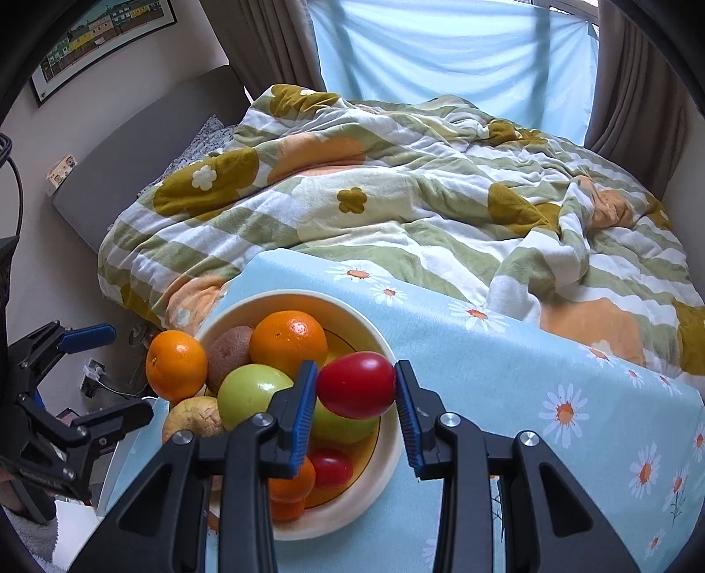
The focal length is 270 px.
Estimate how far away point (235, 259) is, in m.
0.58
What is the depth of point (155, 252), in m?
0.59
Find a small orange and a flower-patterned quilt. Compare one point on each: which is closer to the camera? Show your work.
Small orange: at (287, 339), depth ≈ 18.1 cm
Flower-patterned quilt: at (498, 215), depth ≈ 49.2 cm
Depths: 18.1 < 49.2
Closer: small orange
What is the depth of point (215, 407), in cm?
16.1
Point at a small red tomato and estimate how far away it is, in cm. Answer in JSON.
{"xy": [334, 466], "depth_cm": 15.3}
